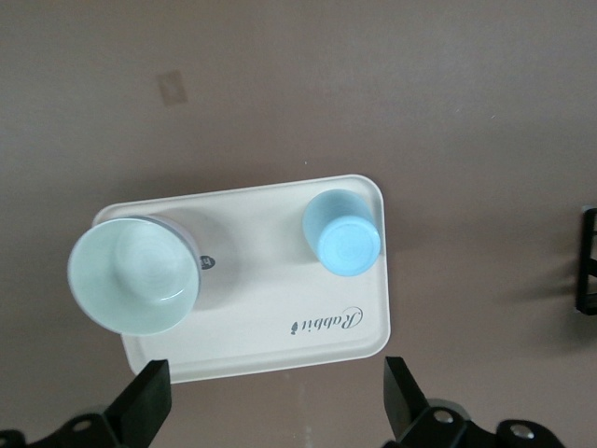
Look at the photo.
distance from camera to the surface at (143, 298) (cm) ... 38.5
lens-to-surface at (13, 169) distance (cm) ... 36.0
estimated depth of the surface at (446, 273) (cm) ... 41.9
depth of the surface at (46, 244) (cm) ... 38.2
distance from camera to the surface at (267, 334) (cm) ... 42.6
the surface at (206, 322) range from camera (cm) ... 41.7
